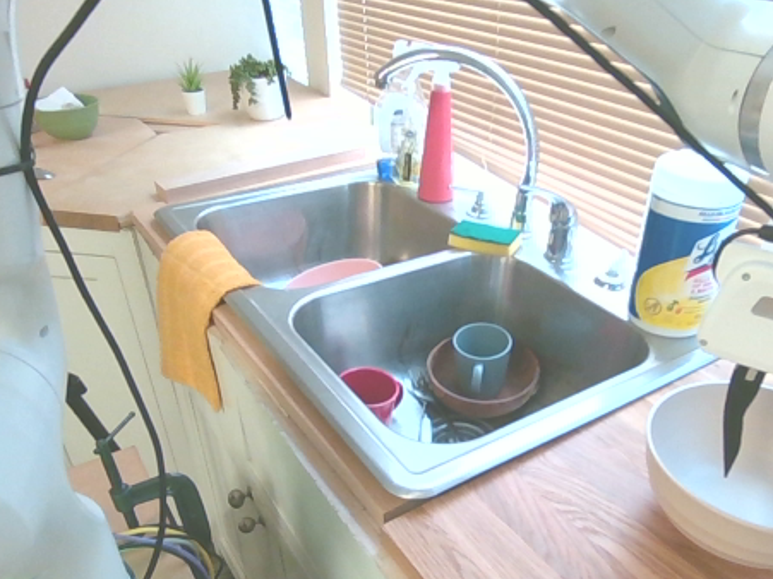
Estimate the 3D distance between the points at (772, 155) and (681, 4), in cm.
11.5
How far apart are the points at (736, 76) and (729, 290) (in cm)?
14.2
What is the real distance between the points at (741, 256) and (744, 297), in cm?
2.9
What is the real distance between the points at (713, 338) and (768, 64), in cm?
18.7
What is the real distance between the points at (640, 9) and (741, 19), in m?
0.062
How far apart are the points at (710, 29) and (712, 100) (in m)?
0.046
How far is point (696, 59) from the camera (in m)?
0.411
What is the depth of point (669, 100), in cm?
43.7
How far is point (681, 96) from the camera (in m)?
0.425
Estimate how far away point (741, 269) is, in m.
0.452
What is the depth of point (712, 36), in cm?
40.5
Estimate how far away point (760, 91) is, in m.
0.354
